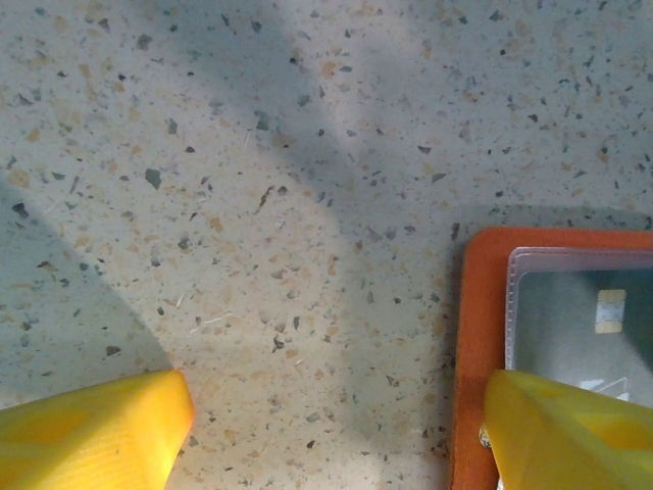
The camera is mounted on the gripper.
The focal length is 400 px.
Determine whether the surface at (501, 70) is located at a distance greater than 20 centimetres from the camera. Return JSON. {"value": false}
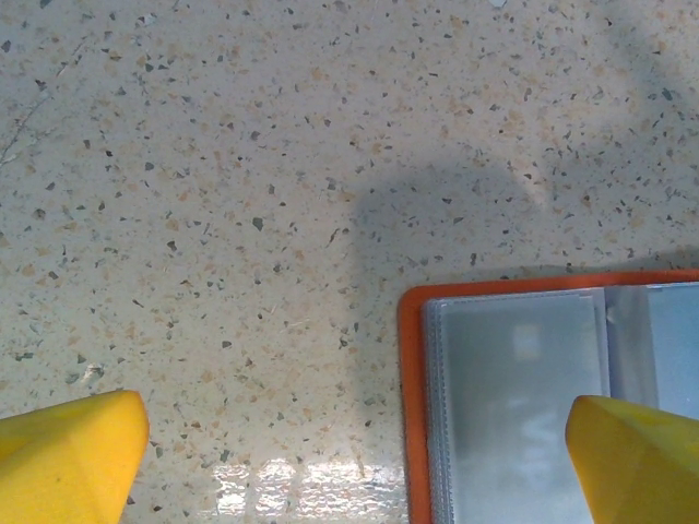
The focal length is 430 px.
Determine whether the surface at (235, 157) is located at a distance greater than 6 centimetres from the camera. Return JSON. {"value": true}
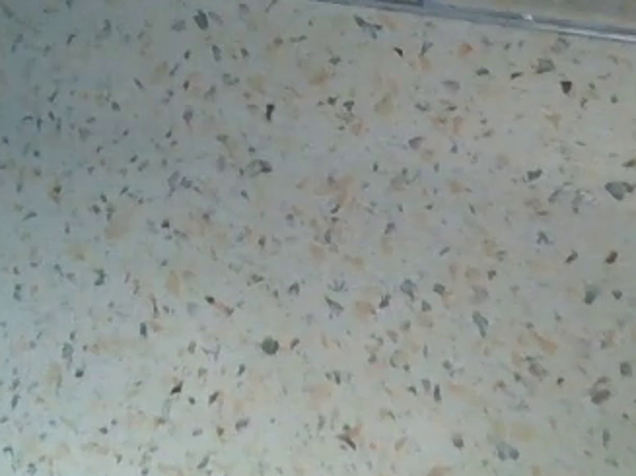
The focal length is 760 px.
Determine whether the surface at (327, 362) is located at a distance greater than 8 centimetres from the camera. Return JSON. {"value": true}
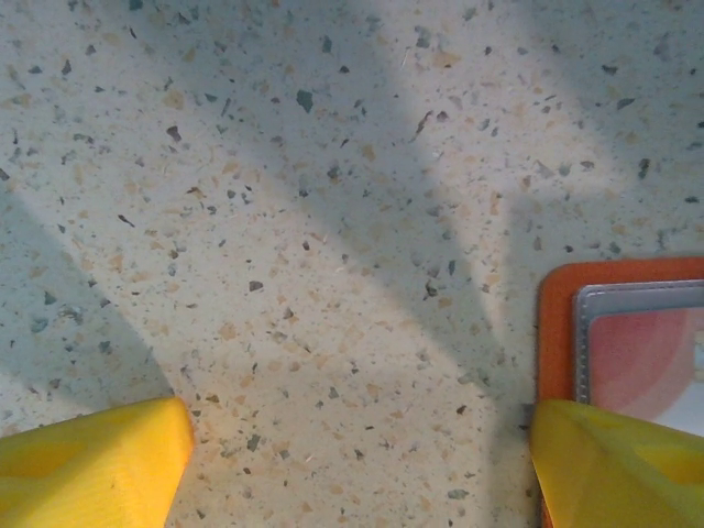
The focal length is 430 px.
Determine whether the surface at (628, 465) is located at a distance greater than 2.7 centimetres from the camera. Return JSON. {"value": true}
